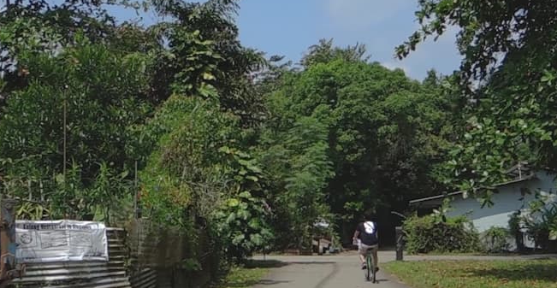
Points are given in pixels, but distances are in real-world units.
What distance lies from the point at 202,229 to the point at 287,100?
98.6 feet

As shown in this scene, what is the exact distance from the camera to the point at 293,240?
132ft

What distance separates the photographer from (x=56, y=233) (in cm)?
1087

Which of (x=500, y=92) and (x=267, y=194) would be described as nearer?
(x=500, y=92)

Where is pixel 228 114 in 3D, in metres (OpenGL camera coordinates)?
(-1.55, 0.93, -24.11)

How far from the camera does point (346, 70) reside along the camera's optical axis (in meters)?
48.2

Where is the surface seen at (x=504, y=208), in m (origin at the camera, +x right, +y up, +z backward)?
(11.82, -3.36, -40.58)

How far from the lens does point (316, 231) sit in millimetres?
41571

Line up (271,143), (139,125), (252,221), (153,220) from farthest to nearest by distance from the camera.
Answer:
(271,143) > (252,221) > (139,125) > (153,220)

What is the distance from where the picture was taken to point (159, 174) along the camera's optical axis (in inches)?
674

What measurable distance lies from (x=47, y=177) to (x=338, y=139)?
32111 mm

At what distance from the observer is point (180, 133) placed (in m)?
17.8

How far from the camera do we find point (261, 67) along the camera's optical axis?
29.6m

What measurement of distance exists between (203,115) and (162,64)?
8020mm

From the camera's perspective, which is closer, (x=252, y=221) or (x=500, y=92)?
(x=500, y=92)

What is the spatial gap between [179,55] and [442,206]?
10.9 meters

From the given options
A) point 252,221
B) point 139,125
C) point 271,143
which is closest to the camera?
point 139,125

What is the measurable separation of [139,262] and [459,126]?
11.9m

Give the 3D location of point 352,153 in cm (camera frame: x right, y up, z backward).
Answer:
(445, -57, -4684)

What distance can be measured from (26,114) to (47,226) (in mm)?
5992

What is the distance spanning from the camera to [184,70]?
84.8 feet

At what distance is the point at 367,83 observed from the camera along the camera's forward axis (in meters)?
47.1

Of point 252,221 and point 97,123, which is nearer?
point 97,123
